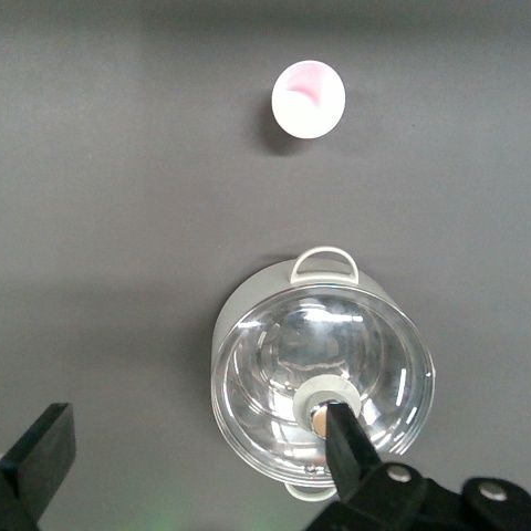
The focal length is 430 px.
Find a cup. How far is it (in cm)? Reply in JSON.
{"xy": [308, 100], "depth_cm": 50.4}
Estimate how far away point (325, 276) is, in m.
0.45
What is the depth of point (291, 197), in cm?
54.7
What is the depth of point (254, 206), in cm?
55.1
